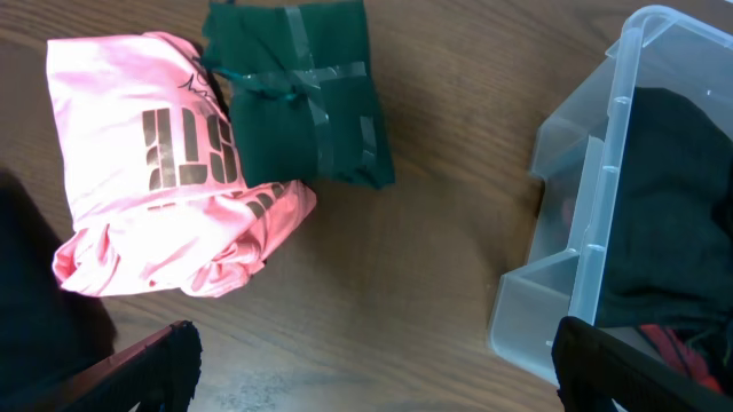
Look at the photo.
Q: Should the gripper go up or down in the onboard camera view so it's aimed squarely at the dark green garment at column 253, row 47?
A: up
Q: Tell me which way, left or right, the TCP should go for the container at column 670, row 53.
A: right
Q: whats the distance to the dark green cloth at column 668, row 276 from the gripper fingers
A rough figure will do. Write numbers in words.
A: twenty-eight centimetres
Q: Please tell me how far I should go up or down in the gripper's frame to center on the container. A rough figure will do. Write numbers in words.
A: up: five centimetres
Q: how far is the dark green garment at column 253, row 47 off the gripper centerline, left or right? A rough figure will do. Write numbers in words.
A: left: nine centimetres
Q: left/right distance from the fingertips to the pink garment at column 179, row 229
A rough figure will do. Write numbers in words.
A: left: thirteen centimetres
